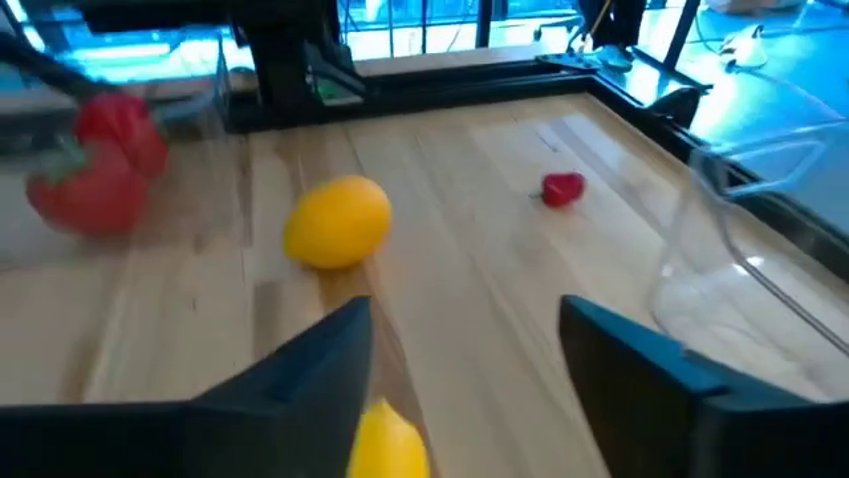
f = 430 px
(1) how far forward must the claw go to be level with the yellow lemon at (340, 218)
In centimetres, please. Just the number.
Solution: 17.6
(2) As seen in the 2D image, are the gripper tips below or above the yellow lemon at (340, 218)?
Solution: below
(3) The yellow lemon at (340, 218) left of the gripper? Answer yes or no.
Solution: yes
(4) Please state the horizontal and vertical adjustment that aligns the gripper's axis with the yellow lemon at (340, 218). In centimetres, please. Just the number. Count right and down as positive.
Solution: [-7.3, 3.1]
